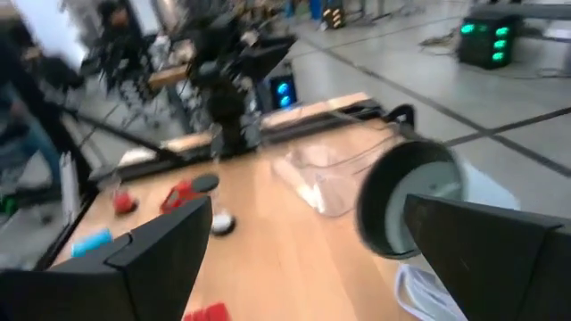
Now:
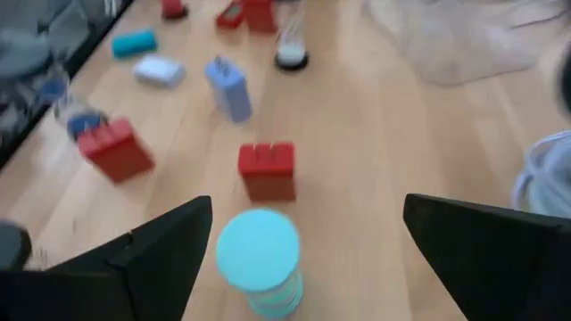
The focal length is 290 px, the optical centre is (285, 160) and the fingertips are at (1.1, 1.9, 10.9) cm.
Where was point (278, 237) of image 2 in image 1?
out of view
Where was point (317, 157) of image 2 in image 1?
[250, 304]
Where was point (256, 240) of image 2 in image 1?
out of view
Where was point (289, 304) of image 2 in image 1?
out of view
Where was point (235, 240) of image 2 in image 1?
out of view
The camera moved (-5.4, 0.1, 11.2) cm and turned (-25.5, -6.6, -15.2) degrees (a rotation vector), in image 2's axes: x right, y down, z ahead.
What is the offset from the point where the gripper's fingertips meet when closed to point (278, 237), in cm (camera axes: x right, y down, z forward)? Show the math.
In image 1: out of view, so can't triangulate
Depth by eye ≈ 15.0 cm
Right of the camera = (x - centre x) · depth / focal length = (278 - 285) · 15.0 / 290 = -0.4 cm
Down from the camera = (y - centre y) · depth / focal length = (237 - 160) · 15.0 / 290 = 4.0 cm
Offset = (right, down, depth) - fingertips = (-0.4, 4.0, 15.0) - (1.1, 1.9, 10.9) = (-1.5, 2.1, 4.1) cm
If I closed now, would that point be between the fingertips? no
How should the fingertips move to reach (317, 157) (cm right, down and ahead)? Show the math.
In image 1: (250, 304)
Lens distortion: small
With the camera's turn undone = (250, 304) rotated by (25.5, 6.6, 15.2) degrees = (269, 157)
Shift in x = 269 - 317 = -48 px
Pixels from centre = 269 - 285 = -16 px
Depth = (focal length · move right - pixels from centre · move ahead) / shift = (290 · (-5.4) - (-16) · 11.2) / (-48) = (-1566 - (-179.2)) / (-48) = -1386.8 / (-48) = 28.9 cm
Right of the camera = (x - centre x) · depth / focal length = (317 - 285) · 28.9 / 290 = 3.2 cm
Down from the camera = (y - centre y) · depth / focal length = (157 - 160) · 28.9 / 290 = -0.3 cm
Offset = (right, down, depth) - fingertips = (3.2, -0.3, 28.9) - (1.1, 1.9, 10.9) = (2.1, -2.2, 18.0) cm
If I closed now, would that point be between the fingertips? no
